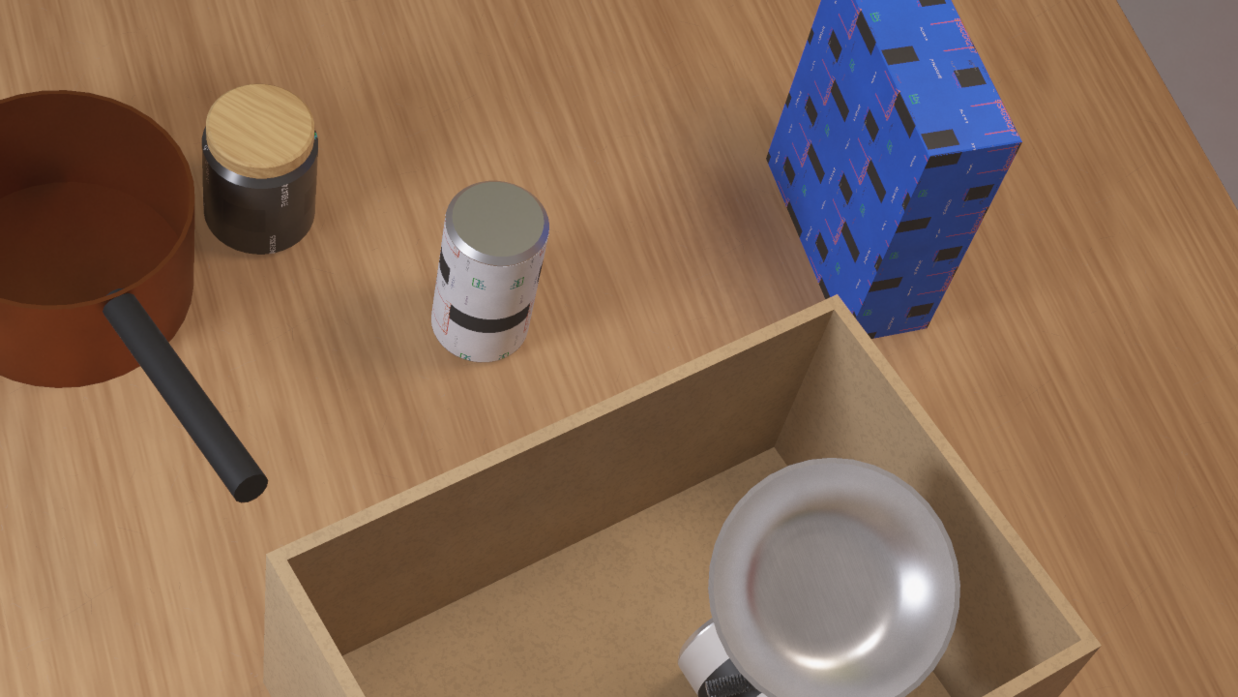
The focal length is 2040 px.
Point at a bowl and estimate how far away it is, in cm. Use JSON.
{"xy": [834, 583], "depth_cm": 117.8}
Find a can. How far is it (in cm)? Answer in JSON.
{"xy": [488, 270], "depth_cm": 127.6}
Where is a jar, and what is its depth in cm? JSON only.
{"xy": [259, 168], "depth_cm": 130.9}
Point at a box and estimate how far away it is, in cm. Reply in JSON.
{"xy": [890, 155], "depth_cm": 130.0}
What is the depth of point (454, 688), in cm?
123.9
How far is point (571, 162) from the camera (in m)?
1.474
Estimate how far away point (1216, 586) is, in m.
1.365
